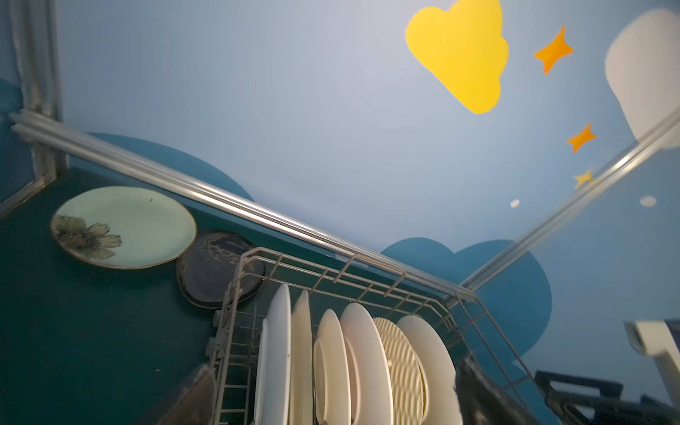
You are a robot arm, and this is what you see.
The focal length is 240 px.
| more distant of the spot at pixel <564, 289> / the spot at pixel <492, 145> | the spot at pixel <564, 289> |
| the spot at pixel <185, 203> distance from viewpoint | 52.0 centimeters |
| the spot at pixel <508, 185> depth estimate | 65.0 centimeters |
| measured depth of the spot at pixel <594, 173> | 66.2 centimeters |
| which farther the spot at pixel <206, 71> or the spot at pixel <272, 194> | the spot at pixel <272, 194> |
